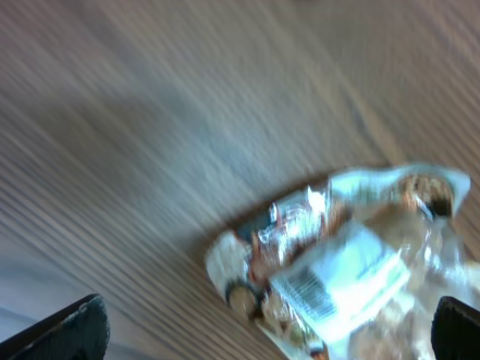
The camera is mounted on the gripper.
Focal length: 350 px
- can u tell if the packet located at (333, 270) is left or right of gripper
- Easy: right.
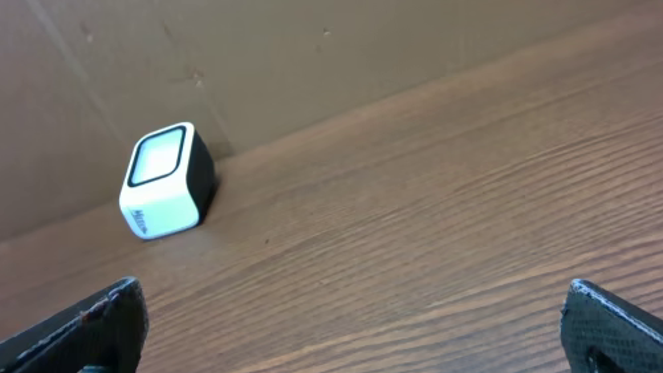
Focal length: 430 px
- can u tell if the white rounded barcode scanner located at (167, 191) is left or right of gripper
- Easy: left.
